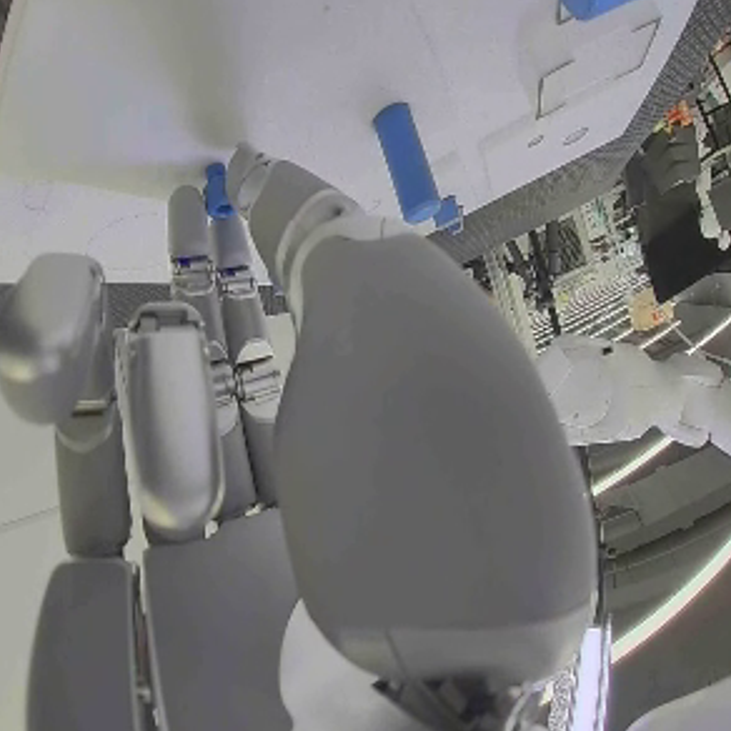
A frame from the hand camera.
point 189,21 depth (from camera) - 0.060 m
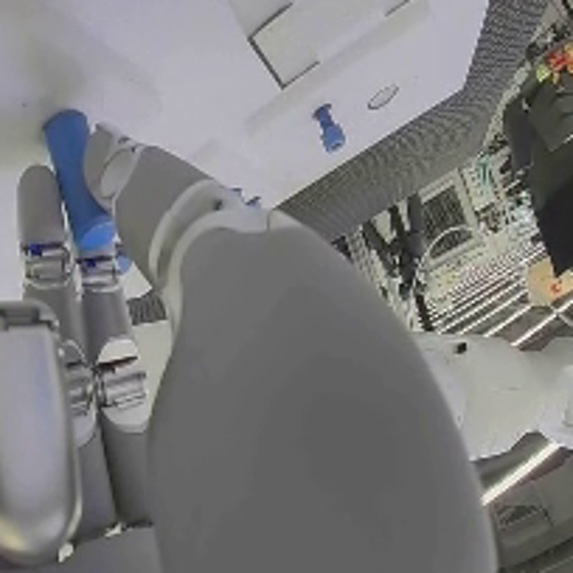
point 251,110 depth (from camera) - 0.188 m
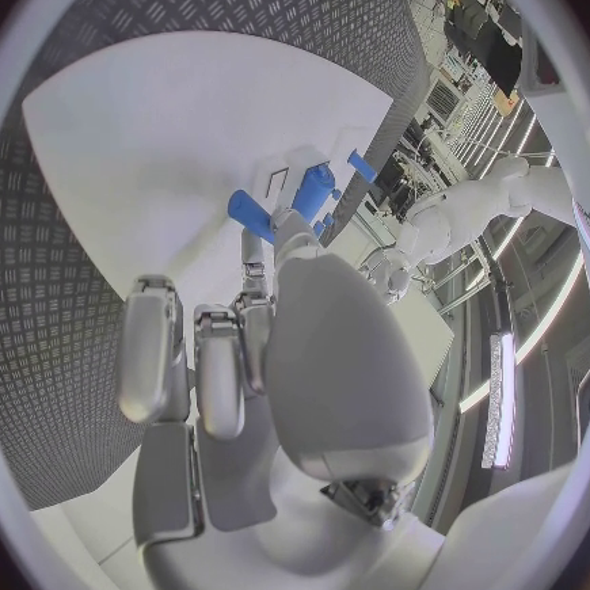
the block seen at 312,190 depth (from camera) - 0.144 m
